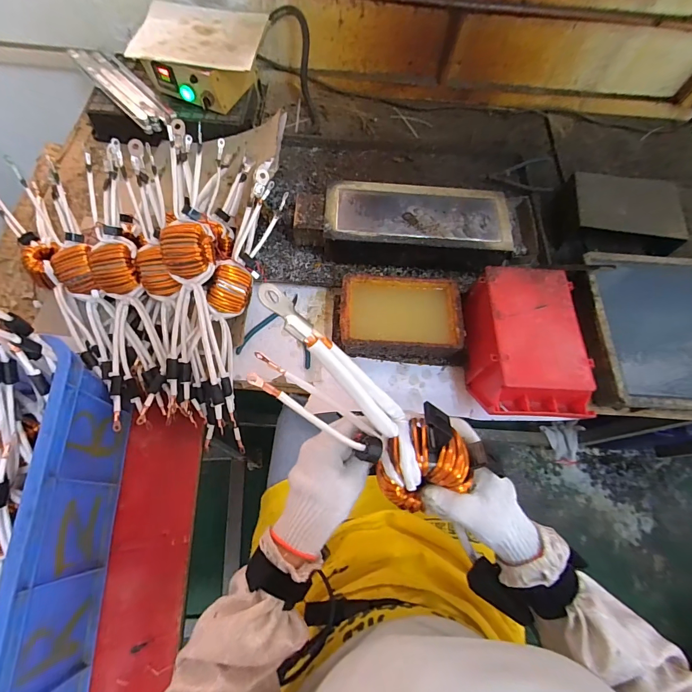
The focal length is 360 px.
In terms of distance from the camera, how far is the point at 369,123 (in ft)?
3.005

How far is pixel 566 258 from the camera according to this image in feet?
2.694

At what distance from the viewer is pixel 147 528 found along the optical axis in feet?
1.938

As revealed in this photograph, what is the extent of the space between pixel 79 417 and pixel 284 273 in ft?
1.325

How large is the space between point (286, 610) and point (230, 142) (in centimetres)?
85.7

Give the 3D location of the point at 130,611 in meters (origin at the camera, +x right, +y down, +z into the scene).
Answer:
(-0.325, 0.400, 0.540)

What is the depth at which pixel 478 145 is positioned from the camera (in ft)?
2.965

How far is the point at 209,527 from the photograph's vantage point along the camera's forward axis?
1.213 m

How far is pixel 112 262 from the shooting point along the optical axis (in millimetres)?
575

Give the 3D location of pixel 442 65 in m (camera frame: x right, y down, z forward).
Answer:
(0.246, -0.712, 0.908)

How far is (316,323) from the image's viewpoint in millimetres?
660

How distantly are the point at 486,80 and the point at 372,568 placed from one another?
45.19 inches

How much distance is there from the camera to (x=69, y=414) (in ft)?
1.618

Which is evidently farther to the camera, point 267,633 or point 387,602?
point 387,602

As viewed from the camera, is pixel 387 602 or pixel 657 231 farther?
pixel 657 231

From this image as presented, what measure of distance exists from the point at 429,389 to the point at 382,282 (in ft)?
0.670

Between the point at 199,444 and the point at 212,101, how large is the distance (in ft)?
2.403

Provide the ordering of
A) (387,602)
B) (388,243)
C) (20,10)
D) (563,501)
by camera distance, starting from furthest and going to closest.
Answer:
(563,501) → (20,10) → (388,243) → (387,602)

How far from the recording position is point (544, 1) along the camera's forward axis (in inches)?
30.60

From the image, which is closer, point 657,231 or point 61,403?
point 61,403

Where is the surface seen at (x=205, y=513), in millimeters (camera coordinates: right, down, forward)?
(-479, 572, 1222)

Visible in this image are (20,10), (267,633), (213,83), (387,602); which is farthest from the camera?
(20,10)

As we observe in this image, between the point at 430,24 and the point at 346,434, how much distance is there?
98.0cm
